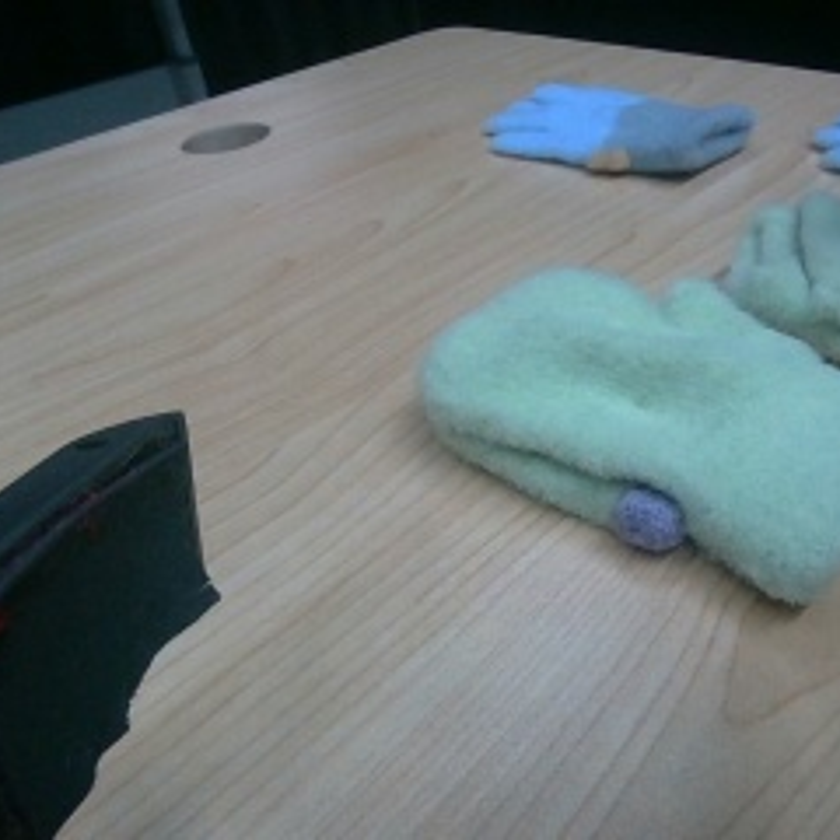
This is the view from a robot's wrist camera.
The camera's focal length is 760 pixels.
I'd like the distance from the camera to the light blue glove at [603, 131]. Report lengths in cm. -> 34.5 cm, roughly.
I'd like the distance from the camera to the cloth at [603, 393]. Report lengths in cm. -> 18.0 cm, roughly.
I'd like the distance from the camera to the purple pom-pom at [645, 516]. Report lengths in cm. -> 15.9 cm, roughly.
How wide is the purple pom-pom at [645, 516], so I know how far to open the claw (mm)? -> roughly 14 mm
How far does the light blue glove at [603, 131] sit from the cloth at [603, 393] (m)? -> Somewhere around 0.209 m.
